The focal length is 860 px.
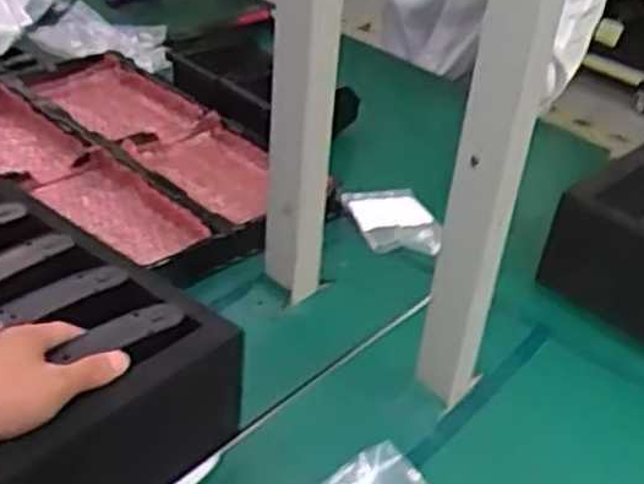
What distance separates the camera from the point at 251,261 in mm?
958

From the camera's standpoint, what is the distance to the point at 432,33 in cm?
160.3

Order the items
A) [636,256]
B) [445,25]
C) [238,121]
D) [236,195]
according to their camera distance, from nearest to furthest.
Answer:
[636,256]
[236,195]
[238,121]
[445,25]

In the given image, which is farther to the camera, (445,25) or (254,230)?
(445,25)

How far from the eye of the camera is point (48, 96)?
1.305m

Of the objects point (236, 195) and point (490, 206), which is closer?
point (490, 206)

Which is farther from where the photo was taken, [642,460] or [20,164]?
[20,164]

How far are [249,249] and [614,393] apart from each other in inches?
16.94

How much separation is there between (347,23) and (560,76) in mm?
719

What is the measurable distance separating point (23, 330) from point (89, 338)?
4.6 cm

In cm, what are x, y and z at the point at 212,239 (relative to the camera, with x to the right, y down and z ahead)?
(-12.2, -0.2, 97.5)

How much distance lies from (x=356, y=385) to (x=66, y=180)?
1.624ft

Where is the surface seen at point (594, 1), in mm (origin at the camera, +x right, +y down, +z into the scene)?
(429, -378, 1336)

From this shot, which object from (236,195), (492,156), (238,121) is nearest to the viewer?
(492,156)

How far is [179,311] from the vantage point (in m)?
0.688

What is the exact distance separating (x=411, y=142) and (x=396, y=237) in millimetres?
608

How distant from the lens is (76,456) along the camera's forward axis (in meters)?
0.590

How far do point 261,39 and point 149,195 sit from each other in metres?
0.566

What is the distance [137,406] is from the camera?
61.4cm

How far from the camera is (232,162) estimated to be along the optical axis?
1199mm

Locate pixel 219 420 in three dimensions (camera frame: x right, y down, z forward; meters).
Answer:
(-0.084, 0.147, 0.708)

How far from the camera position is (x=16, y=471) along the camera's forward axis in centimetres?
55.7

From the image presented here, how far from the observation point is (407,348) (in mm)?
849
